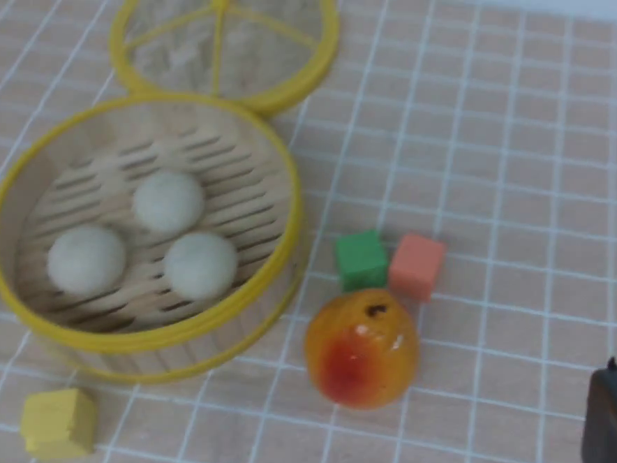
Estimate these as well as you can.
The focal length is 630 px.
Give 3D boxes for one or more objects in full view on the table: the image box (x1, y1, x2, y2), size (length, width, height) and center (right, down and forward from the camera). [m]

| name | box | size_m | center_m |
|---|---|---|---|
| orange pumpkin | [305, 289, 419, 409] | [0.075, 0.058, 0.087] | [0.036, 0.087, 0.422] |
| yellow block | [20, 388, 97, 460] | [0.040, 0.037, 0.037] | [-0.162, 0.133, 0.440] |

